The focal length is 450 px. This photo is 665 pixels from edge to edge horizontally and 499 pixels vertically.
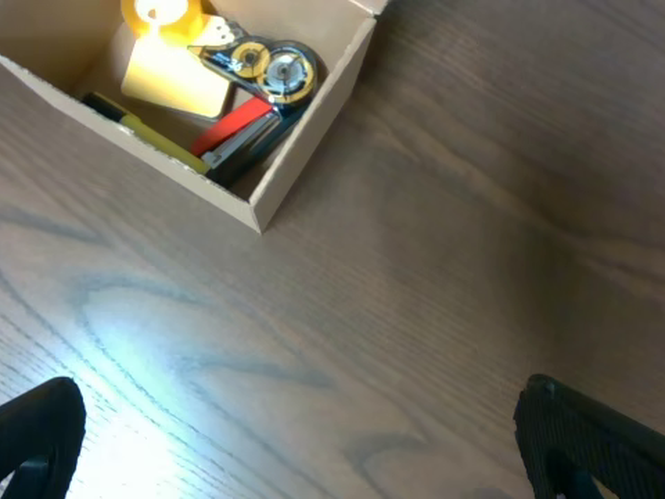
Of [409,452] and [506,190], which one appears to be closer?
[409,452]

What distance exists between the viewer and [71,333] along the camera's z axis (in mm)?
313

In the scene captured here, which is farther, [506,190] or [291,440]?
[506,190]

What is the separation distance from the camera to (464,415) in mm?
339

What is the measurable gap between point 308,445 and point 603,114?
1.144ft

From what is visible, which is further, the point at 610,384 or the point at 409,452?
the point at 610,384

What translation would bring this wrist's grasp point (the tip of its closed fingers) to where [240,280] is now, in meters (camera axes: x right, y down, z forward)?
(-0.061, -0.011, 0.237)

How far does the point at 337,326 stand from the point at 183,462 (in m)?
0.147

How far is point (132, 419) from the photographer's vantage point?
0.311 m

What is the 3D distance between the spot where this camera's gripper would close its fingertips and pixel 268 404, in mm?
245

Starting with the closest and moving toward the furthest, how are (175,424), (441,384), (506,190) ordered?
(175,424)
(441,384)
(506,190)

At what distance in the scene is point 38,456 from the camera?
0.079 meters

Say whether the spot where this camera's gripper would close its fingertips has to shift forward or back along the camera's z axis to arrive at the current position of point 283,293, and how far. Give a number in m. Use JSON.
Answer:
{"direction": "forward", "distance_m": 0.239}

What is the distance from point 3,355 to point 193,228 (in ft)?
0.541

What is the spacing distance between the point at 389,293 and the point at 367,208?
0.217 feet

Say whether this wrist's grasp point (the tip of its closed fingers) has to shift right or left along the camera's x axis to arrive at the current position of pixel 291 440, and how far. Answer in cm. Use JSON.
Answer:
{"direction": "left", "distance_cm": 2.2}

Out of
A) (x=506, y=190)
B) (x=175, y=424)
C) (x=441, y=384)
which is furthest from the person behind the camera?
(x=506, y=190)

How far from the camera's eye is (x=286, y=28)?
1.015ft

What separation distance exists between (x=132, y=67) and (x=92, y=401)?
0.248 metres

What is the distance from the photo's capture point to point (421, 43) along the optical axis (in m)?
0.369

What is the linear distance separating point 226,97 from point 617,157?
12.29 inches

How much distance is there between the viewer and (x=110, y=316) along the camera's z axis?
1.041 ft

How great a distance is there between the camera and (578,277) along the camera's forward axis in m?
0.361

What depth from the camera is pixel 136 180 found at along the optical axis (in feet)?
1.084

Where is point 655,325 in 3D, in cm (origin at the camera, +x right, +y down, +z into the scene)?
(24.6, 5.8, 36.3)

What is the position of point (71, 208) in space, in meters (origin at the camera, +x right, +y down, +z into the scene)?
(-0.197, -0.031, 0.322)

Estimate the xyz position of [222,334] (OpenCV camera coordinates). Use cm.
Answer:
(-8.1, 6.3, 32.5)
